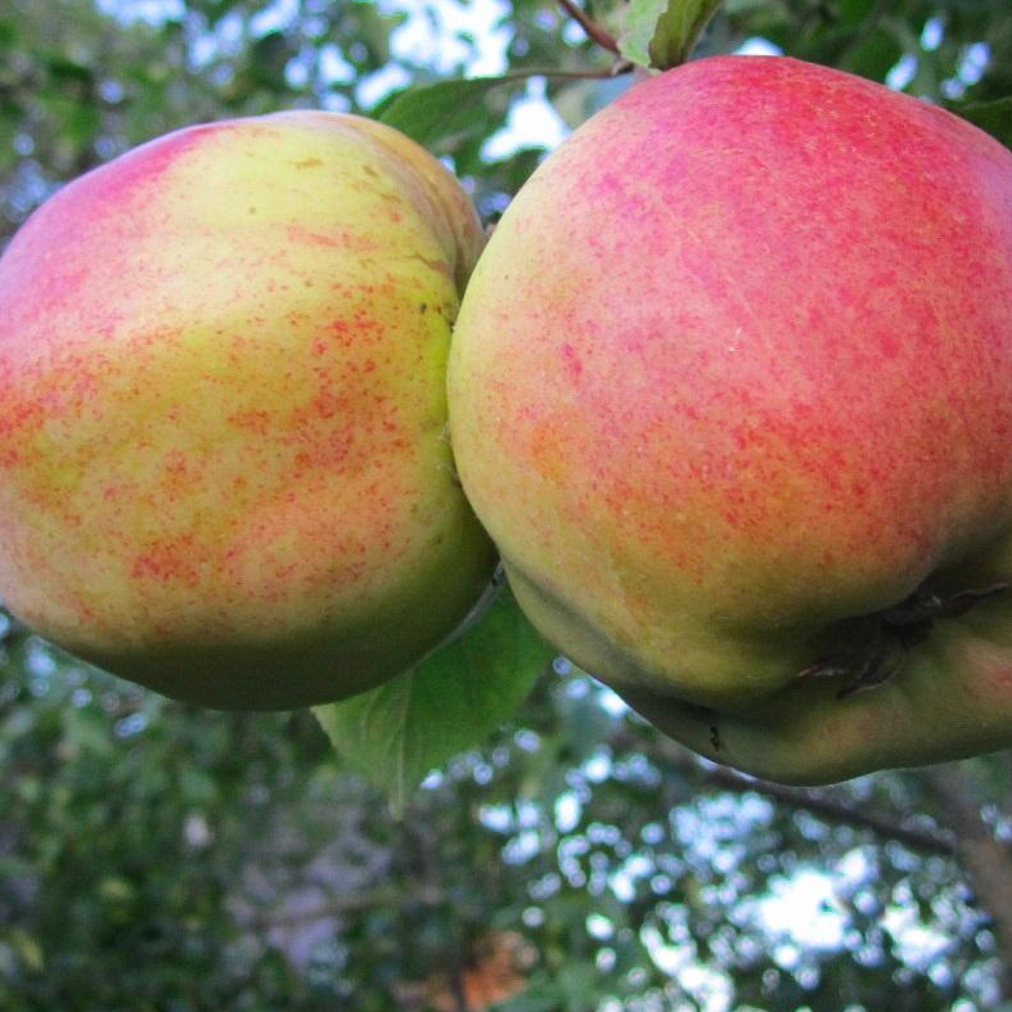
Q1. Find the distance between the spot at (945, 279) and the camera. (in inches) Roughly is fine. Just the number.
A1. 8

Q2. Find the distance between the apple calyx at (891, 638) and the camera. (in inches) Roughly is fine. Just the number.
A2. 9

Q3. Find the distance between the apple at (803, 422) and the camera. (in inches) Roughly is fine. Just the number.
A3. 8

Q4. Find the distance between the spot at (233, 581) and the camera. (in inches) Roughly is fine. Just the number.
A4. 9

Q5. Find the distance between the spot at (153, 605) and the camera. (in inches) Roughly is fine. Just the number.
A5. 9

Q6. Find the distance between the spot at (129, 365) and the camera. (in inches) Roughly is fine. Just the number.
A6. 9

